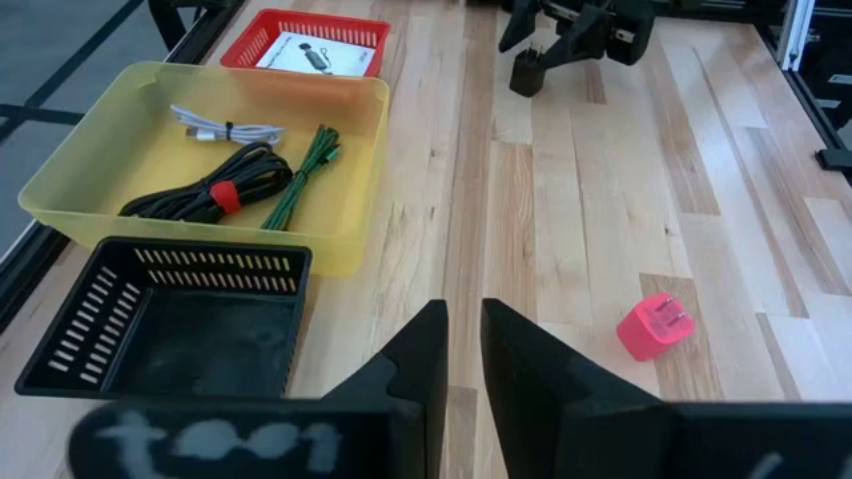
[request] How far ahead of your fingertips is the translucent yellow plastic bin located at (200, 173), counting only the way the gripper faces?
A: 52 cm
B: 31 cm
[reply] B
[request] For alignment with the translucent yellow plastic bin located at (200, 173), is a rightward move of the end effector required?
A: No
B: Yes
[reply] A
